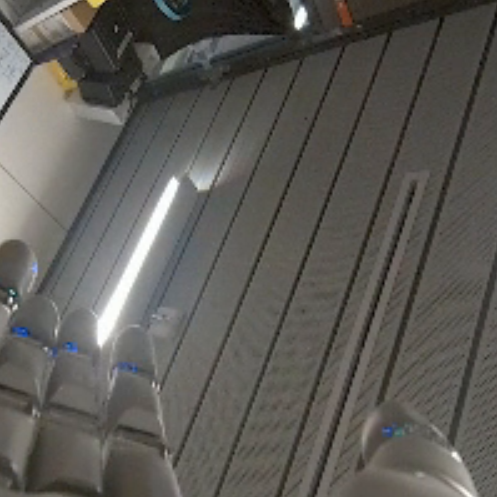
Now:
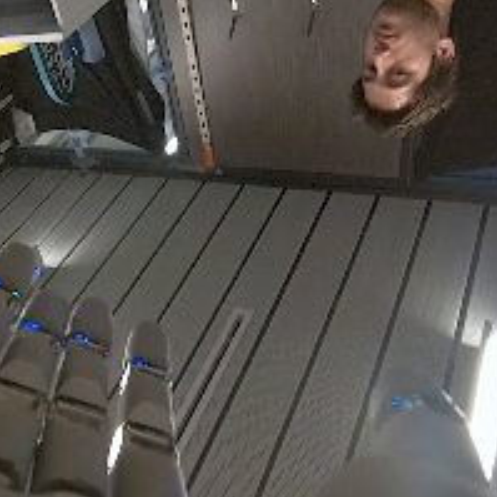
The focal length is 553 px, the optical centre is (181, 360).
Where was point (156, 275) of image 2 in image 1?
[310, 166]
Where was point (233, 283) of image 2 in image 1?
[398, 147]
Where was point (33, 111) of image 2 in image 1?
[154, 38]
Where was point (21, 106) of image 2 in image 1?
[141, 38]
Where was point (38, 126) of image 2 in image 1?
[161, 52]
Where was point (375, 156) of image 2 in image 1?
out of view
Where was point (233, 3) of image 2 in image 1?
out of view
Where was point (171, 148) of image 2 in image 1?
[300, 22]
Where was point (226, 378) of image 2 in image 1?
[409, 252]
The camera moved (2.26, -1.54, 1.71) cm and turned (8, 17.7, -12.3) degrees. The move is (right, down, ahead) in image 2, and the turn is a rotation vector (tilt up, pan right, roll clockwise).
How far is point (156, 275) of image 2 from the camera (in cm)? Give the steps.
Same point in image 1: (310, 166)
Lens distortion: small, but non-square pixels can throw off triangulation
Depth ≈ 216.1 cm
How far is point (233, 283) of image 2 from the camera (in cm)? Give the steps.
Same point in image 1: (398, 147)
Lens distortion: small, but non-square pixels can throw off triangulation
Depth ≈ 204.4 cm
